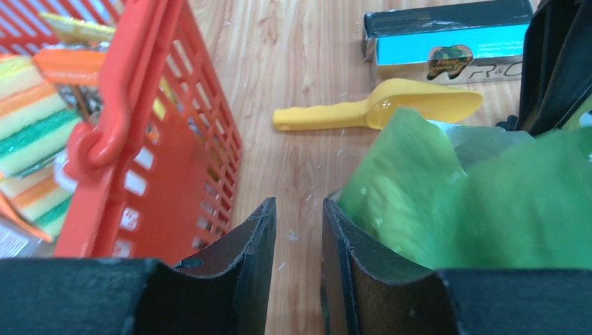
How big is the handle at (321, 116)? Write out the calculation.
True span ≈ 11.0 cm
Endpoints: (273, 121), (366, 113)
Span in the image = √((366 − 273)² + (121 − 113)²) = 93 px
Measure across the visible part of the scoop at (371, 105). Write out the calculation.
True span ≈ 22.5 cm
Endpoints: (273, 114), (481, 95)
Span in the image = √((481 − 273)² + (114 − 95)²) = 209 px
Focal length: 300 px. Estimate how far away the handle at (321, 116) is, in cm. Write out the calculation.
Distance = focal length × true span ÷ span in the image = 300 × 11.0 ÷ 93 = 35.5 cm
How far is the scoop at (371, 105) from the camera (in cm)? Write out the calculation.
Distance = focal length × true span ÷ span in the image = 300 × 22.5 ÷ 209 = 32.3 cm
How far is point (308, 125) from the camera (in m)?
0.36
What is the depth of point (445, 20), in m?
0.35
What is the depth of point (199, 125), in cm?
23.3
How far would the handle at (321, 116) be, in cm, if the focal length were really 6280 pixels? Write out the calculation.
Distance = focal length × true span ÷ span in the image = 6280 × 11.0 ÷ 93 = 742.8 cm
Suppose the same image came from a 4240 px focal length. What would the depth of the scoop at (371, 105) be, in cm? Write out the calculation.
Distance = focal length × true span ÷ span in the image = 4240 × 22.5 ÷ 209 = 456.5 cm
